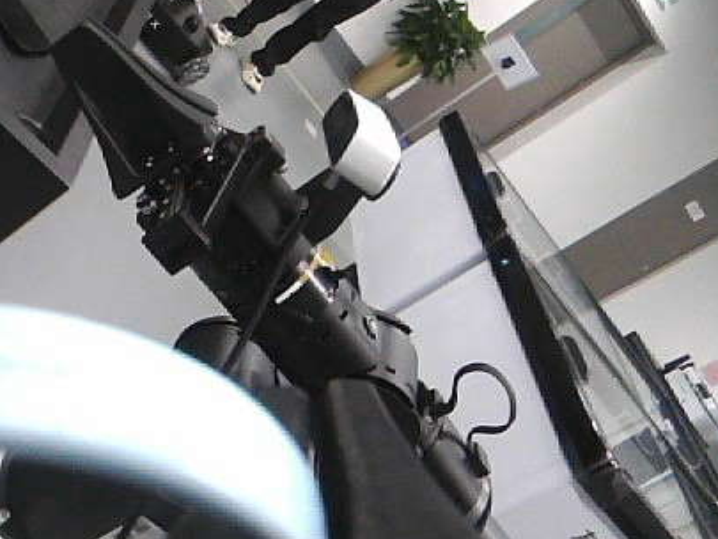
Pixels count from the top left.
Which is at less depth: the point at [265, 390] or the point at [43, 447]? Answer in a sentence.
The point at [43, 447] is closer to the camera.
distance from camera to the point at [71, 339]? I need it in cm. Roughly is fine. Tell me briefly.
Roughly 9 cm.
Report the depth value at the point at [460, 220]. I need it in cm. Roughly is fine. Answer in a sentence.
It's roughly 290 cm from the lens.
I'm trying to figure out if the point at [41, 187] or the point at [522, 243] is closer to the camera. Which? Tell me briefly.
the point at [41, 187]
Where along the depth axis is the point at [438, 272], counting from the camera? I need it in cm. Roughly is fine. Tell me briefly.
Somewhere near 280 cm.
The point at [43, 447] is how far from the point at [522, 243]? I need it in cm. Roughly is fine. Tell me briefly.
roughly 266 cm
